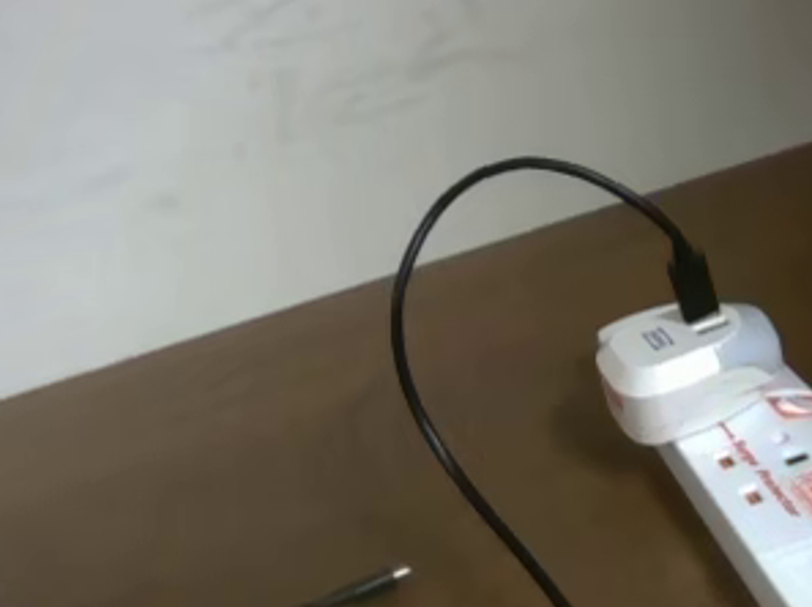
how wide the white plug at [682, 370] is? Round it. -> Approximately 7 centimetres.
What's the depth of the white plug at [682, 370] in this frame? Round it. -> Approximately 35 centimetres.
